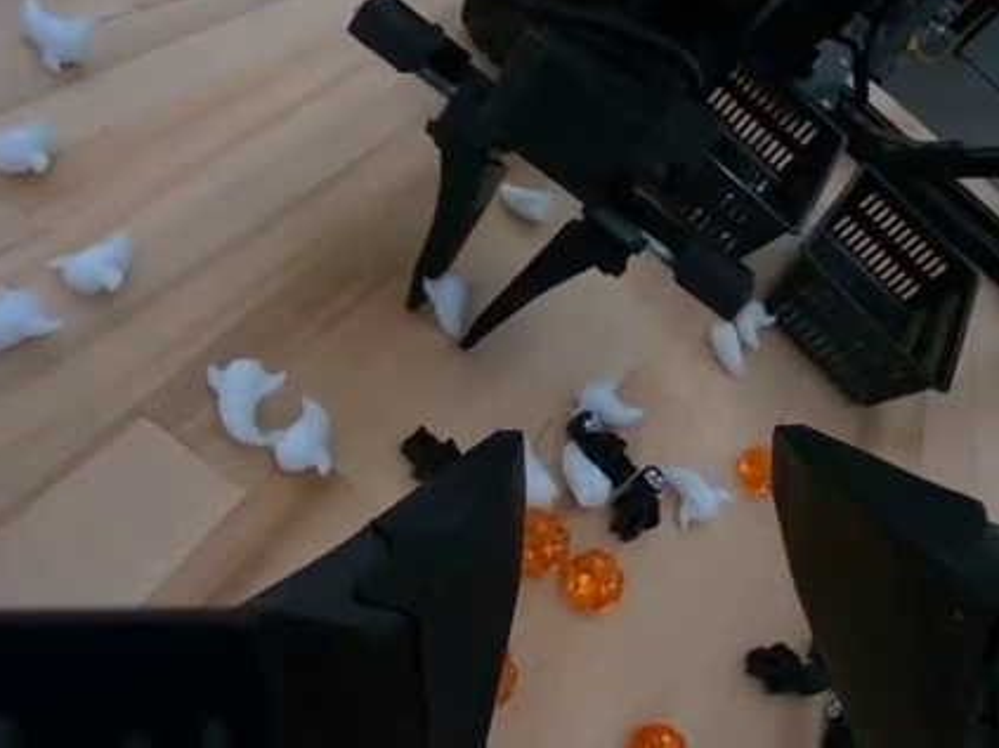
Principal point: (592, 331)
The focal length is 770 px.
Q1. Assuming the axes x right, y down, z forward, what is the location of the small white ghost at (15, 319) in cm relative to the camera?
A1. -17.8, -0.3, 23.5

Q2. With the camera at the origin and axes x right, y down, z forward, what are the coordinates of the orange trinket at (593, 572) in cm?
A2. 0.1, 9.3, 29.3

